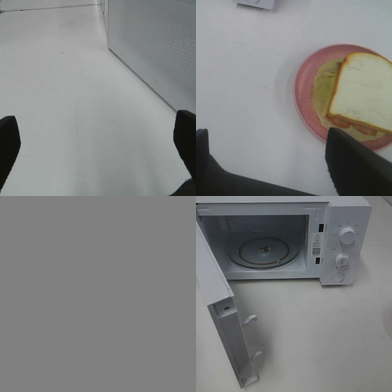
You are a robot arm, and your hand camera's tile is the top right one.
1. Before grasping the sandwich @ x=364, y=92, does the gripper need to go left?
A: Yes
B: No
B
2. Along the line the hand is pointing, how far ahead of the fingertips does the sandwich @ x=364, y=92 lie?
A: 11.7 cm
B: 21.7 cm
B
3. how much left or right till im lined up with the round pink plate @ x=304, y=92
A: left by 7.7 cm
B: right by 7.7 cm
B
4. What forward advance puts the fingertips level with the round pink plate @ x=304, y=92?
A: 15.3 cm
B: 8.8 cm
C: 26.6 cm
C
